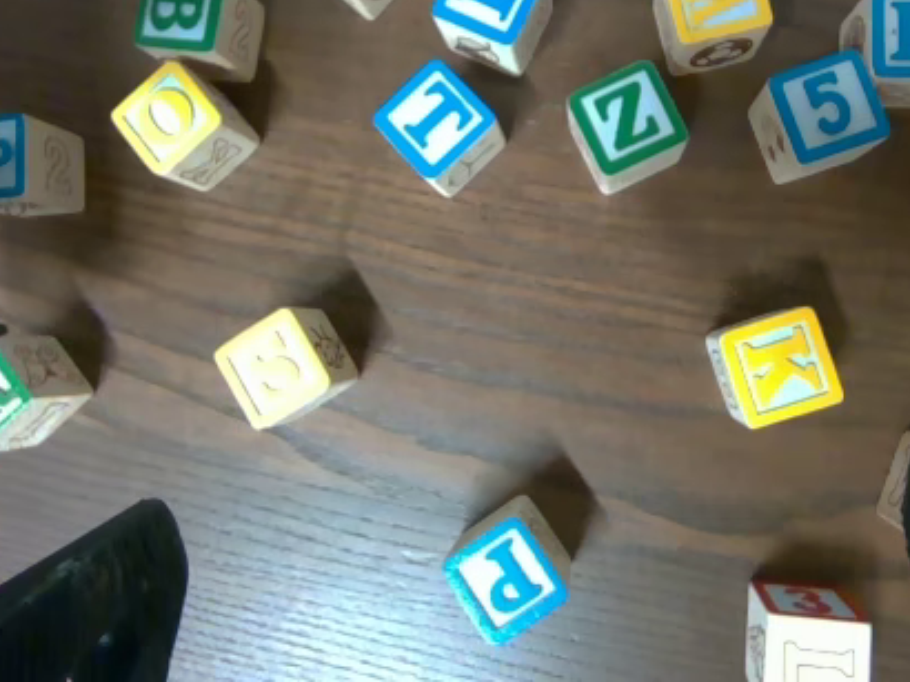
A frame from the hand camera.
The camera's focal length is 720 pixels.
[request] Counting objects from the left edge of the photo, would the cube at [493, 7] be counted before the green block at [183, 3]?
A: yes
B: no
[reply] B
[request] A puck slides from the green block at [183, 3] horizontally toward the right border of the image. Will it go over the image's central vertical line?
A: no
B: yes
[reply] B
